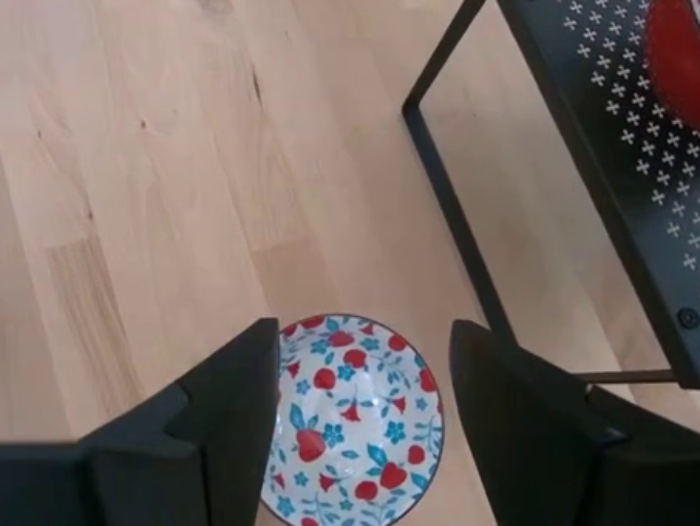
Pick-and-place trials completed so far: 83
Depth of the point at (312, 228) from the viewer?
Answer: 361 mm
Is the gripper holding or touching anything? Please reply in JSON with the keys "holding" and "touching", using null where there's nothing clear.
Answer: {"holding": null, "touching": null}
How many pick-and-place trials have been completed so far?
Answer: 83 trials
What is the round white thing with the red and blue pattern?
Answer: A patterned bowl
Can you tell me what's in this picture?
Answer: A dark gripper is open over a light wooden surface, with a white bowl patterned in red and blue between its fingers and a black metal rack holding something red at the upper right.
